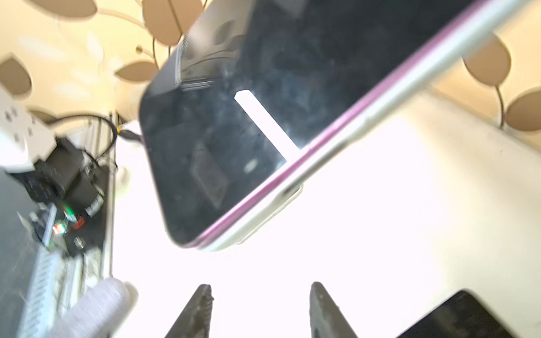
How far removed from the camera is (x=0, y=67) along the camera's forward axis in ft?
1.65

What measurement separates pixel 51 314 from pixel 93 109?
0.49 m

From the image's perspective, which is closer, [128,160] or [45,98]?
[128,160]

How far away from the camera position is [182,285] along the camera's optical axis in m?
0.35

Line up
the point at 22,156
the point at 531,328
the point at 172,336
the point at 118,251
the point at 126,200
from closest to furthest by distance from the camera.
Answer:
the point at 172,336 → the point at 531,328 → the point at 22,156 → the point at 118,251 → the point at 126,200

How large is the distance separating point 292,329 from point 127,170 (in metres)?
0.45

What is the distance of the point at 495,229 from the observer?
345mm

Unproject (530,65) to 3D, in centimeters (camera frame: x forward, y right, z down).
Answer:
(40.2, 42.2, -15.9)

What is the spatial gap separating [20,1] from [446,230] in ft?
2.85

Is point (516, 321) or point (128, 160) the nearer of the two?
point (516, 321)

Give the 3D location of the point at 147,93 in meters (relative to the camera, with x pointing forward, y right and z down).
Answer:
(0.110, -0.059, -0.034)

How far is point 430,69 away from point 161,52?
0.71m

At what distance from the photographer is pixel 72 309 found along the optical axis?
0.31 metres

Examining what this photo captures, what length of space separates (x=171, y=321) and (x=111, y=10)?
24.47 inches

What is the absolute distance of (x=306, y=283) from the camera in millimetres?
331

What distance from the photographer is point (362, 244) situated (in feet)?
1.16

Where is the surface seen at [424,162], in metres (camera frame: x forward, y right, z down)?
(0.427, 0.266, -0.012)

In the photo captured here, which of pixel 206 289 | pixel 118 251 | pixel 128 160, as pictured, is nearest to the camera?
pixel 206 289

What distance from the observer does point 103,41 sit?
0.55 meters

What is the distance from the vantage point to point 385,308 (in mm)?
302

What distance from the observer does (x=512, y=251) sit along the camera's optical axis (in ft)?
1.07

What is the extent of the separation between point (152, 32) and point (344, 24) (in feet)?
2.23

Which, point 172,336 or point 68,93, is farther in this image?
point 68,93
